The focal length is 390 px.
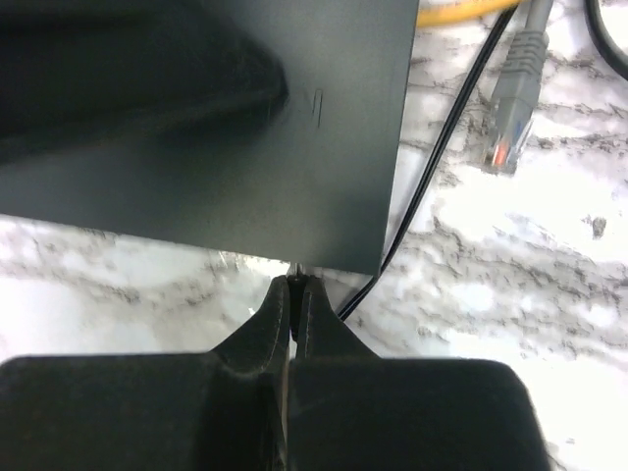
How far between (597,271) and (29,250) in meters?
0.235

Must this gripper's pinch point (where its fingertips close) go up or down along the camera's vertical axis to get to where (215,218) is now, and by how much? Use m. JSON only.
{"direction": "up", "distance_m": 0.026}

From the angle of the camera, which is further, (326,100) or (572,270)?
(572,270)

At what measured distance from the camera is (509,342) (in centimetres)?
14.0

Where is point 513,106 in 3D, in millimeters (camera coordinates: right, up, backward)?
(62, 41, -120)

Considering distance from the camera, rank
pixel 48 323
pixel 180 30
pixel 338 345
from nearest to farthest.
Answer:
pixel 338 345 → pixel 180 30 → pixel 48 323

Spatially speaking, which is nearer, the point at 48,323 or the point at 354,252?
the point at 354,252

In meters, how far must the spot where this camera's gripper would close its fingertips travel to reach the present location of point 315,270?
0.009

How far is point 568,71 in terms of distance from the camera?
0.124 meters

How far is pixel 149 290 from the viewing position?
16.8cm

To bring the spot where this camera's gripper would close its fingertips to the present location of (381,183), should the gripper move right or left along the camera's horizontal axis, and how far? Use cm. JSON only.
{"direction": "right", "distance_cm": 2.5}

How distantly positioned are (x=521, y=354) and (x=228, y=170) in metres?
0.123

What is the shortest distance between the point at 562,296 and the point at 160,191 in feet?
0.468

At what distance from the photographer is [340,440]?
0.097ft

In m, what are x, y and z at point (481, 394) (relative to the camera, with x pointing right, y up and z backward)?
(0.014, -0.013, -0.031)

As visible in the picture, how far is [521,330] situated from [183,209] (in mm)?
126

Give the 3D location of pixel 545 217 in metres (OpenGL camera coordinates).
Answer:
(0.079, 0.007, -0.132)

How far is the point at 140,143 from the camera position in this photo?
4.82 inches

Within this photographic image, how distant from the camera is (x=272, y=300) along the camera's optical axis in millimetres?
117

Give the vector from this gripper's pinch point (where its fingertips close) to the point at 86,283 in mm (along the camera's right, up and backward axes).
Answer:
(-99, -1, -25)

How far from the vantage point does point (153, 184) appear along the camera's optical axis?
12.5cm

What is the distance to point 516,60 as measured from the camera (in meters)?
0.119

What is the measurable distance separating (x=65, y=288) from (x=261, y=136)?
129 mm

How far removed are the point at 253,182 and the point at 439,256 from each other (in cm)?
7.2

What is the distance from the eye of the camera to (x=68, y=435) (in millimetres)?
30

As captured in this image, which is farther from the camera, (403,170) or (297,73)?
(403,170)

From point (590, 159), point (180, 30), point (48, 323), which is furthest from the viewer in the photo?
point (48, 323)
